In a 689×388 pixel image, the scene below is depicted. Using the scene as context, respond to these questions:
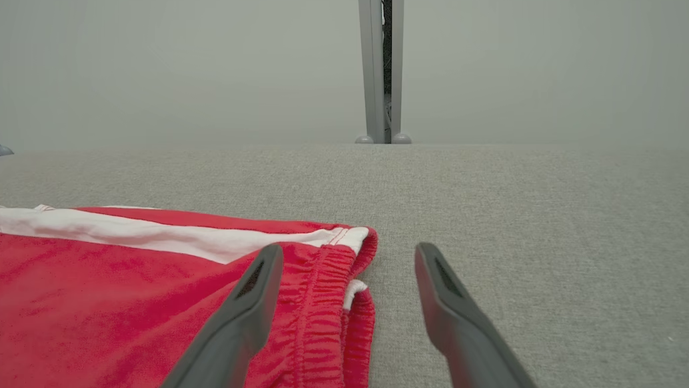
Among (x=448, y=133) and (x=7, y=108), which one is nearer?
(x=448, y=133)

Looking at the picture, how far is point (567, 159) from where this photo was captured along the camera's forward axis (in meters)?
0.32

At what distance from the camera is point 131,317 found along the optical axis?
169 millimetres

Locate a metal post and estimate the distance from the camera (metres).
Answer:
(374, 52), 0.587 metres

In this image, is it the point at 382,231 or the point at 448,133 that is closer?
the point at 382,231

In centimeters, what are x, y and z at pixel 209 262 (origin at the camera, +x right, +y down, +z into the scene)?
(-8.4, 4.2, 20.1)

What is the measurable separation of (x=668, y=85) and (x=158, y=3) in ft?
2.81

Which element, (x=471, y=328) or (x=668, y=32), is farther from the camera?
(x=668, y=32)

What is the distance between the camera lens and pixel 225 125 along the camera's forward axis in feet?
2.32

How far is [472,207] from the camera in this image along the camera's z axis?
0.25 m

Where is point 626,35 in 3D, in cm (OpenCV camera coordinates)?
(42.2, -23.9, 50.1)

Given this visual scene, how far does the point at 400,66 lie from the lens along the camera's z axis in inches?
23.38

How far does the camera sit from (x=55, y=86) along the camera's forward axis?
28.20 inches

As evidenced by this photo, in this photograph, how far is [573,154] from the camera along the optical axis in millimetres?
329

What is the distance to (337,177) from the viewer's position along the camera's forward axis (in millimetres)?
305

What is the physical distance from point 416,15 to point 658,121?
1.472 ft

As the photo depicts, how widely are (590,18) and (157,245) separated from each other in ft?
2.09

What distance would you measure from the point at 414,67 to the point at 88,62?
25.34 inches
